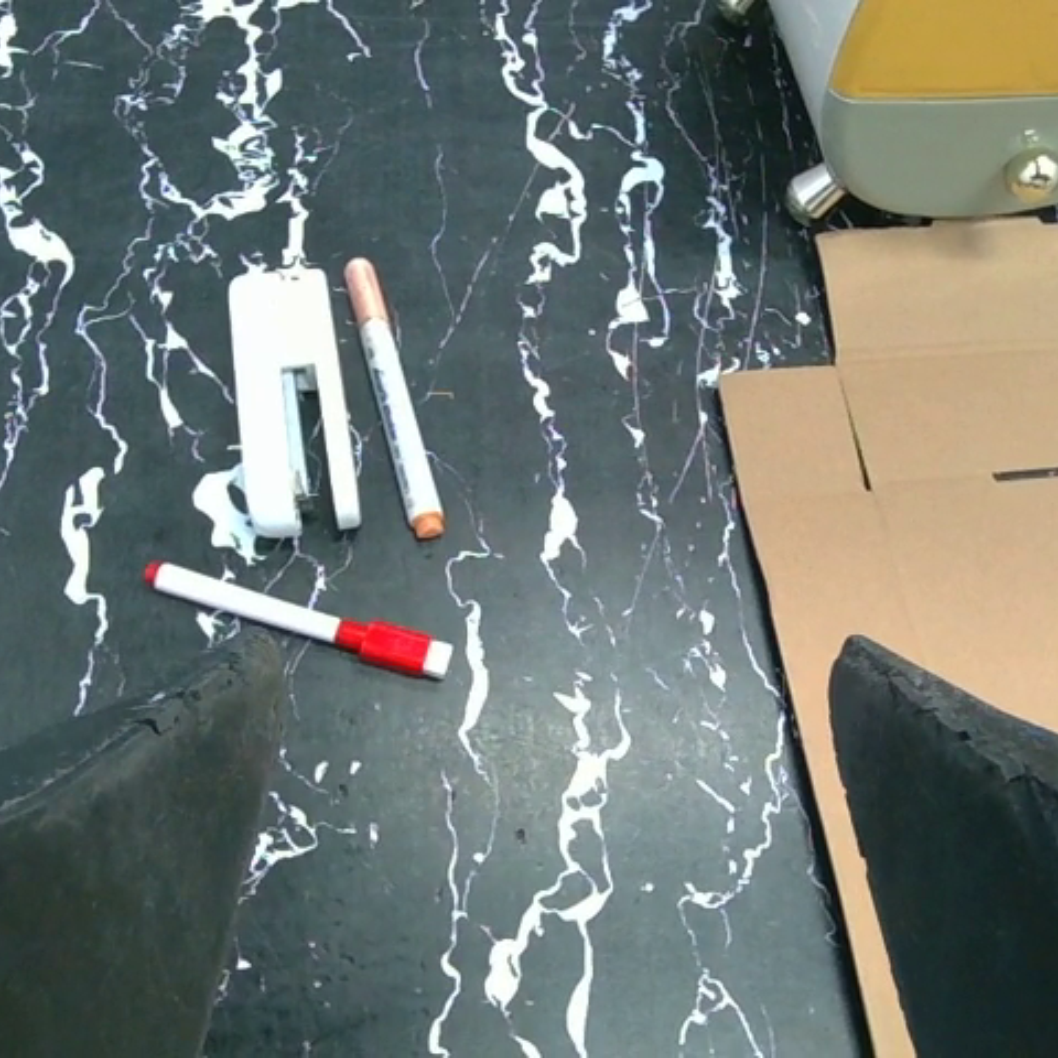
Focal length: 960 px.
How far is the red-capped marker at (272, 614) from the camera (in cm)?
34.4
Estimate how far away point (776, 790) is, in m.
0.356
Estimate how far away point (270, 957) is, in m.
0.309
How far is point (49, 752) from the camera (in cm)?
9.6
